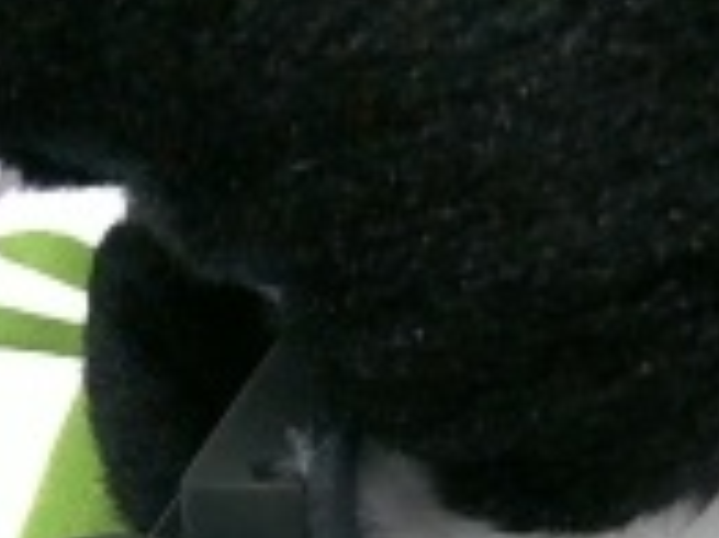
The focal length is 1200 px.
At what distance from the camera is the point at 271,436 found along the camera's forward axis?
0.259 feet

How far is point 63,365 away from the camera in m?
0.313

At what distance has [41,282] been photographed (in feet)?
1.084

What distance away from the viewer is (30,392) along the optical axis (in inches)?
12.20

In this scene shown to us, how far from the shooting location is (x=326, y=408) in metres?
0.083
